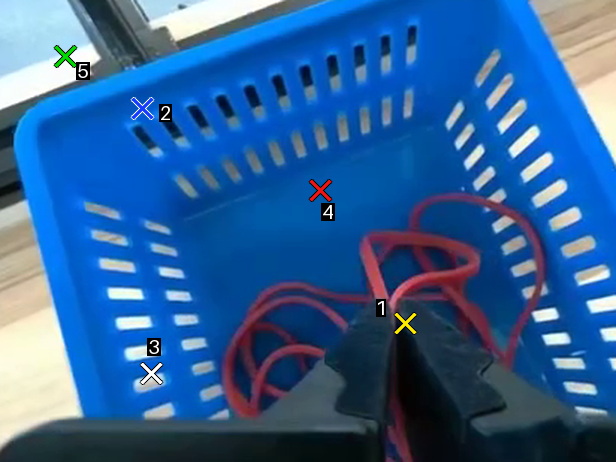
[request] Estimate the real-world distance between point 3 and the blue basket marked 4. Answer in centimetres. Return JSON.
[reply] {"estimate_cm": 7.2}
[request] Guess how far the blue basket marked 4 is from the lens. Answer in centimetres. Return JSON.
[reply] {"estimate_cm": 15.3}
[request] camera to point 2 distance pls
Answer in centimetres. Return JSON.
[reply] {"estimate_cm": 11.2}
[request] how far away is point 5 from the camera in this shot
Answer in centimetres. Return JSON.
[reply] {"estimate_cm": 17.4}
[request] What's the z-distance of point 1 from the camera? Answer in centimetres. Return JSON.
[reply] {"estimate_cm": 8.8}
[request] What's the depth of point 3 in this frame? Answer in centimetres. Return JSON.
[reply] {"estimate_cm": 11.2}
